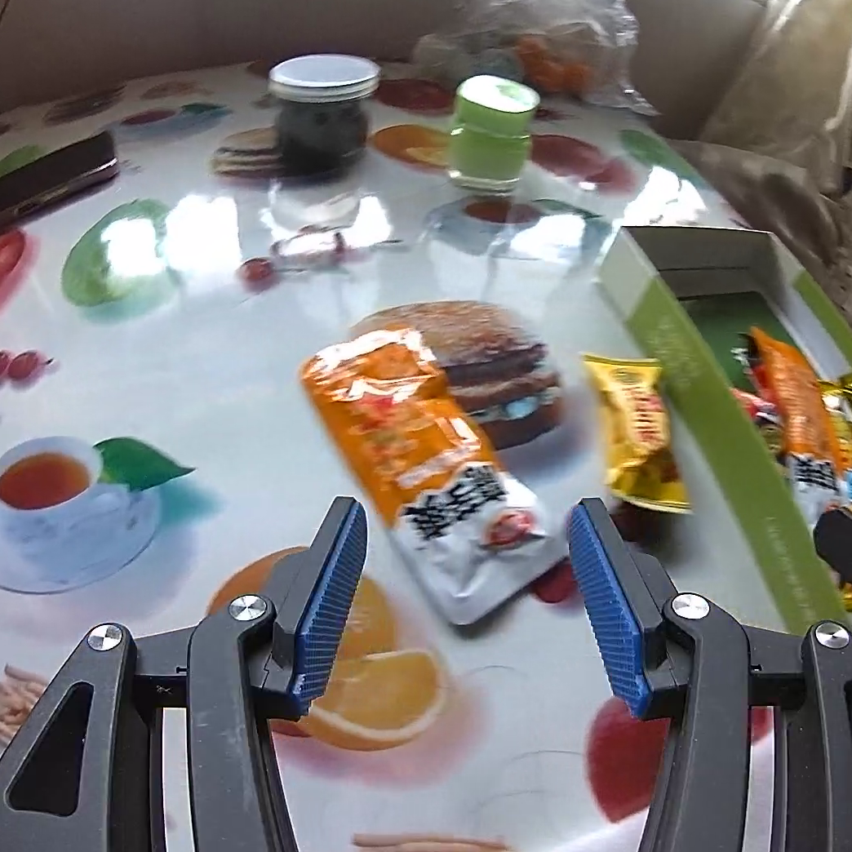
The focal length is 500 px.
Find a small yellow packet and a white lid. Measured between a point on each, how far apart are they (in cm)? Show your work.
Small yellow packet: pixel (639, 436), depth ~ 18.9 cm
White lid: pixel (324, 77), depth ~ 26.1 cm
Gap in the image plane ~ 26.1 cm
Depth gap = 26.1 - 18.9 = 7.2 cm
Total distance = sqrt(gap in the image plane**2 + depth gap**2) = sqrt(26.1**2 + 7.2**2) = 27.1 cm
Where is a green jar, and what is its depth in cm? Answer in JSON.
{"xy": [492, 134], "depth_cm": 27.8}
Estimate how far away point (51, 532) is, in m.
0.135
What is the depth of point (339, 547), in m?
0.097
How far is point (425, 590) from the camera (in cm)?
15.9
